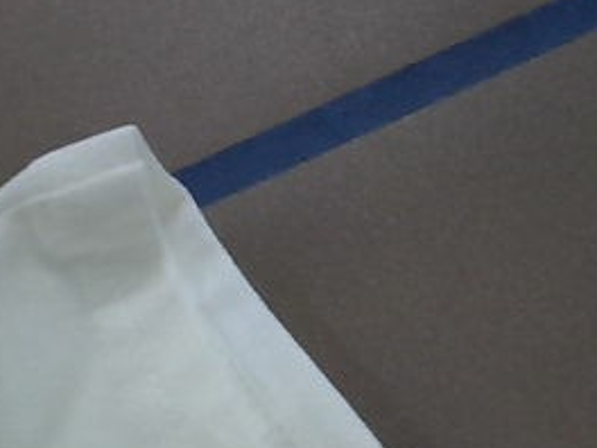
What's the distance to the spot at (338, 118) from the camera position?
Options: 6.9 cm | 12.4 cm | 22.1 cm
22.1 cm

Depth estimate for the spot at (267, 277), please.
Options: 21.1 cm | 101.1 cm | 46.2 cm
21.1 cm

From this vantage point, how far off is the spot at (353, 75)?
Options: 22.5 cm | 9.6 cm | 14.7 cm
22.5 cm

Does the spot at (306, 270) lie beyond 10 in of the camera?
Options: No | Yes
No

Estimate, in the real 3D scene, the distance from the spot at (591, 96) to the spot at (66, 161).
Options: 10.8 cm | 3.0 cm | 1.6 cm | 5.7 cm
10.8 cm

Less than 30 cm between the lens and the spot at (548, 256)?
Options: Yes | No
Yes

